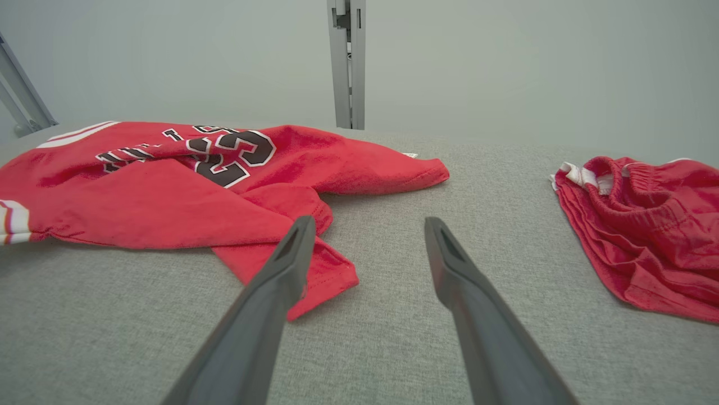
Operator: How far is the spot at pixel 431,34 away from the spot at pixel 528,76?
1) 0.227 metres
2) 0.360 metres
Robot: 1
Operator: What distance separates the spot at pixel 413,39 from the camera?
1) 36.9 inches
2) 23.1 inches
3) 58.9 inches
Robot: 2
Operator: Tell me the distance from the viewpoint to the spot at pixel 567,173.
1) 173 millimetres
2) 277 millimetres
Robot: 2
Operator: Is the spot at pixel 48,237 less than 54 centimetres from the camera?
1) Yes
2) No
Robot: 1
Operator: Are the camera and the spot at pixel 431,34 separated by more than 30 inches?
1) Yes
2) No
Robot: 2
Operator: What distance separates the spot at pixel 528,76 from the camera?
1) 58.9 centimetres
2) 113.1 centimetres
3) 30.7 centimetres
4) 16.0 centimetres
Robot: 1
